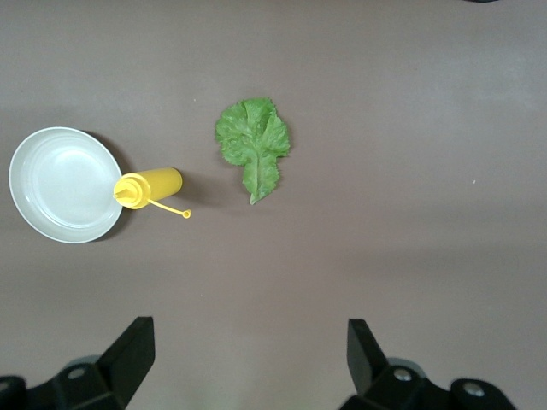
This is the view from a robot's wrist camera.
<question>Measure the gap from the fingertips to the lettuce leaf. No need to be exact.</question>
<answer>41 cm</answer>
